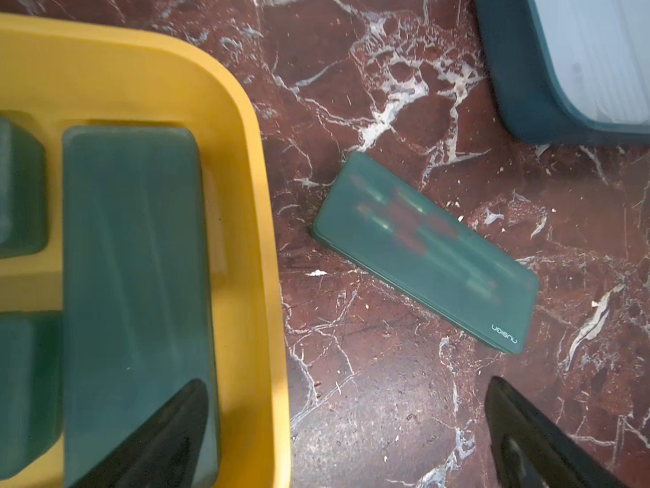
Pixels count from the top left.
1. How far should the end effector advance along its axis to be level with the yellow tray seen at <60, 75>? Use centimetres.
around 10.7 centimetres
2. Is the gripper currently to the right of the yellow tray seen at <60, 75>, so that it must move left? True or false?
true
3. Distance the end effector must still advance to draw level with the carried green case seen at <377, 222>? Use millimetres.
around 140 millimetres
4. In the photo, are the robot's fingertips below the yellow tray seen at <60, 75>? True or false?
true
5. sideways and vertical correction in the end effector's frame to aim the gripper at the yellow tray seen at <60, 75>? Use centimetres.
14.9 centimetres left, then 8.2 centimetres up
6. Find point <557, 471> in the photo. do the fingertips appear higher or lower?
higher
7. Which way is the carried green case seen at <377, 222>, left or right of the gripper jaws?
right
